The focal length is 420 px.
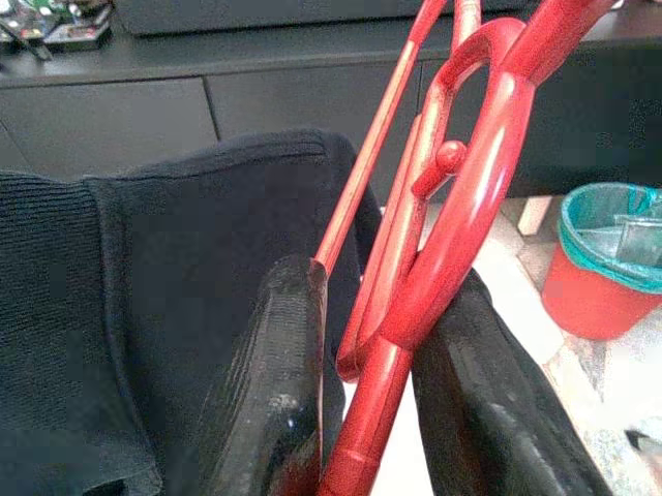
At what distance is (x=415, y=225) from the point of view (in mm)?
92

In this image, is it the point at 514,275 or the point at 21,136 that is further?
the point at 514,275

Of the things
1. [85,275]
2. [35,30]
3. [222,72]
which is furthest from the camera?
[35,30]

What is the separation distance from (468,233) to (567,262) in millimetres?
884

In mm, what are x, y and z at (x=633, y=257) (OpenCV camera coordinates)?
(536, 18, 754)

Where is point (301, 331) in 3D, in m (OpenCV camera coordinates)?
(-0.005, 0.013, 0.066)

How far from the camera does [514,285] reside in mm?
1018

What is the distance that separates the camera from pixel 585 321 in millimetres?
869

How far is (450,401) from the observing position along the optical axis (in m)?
0.062

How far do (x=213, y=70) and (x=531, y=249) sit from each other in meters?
0.868

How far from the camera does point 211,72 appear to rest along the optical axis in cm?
68.4

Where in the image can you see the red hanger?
(434,237)

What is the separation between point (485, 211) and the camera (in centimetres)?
6.0

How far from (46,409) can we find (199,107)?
2.188ft

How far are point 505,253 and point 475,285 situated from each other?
3.599ft

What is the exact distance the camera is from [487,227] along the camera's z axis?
0.061 m

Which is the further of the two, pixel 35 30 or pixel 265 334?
pixel 35 30

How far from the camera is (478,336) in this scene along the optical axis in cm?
6.3
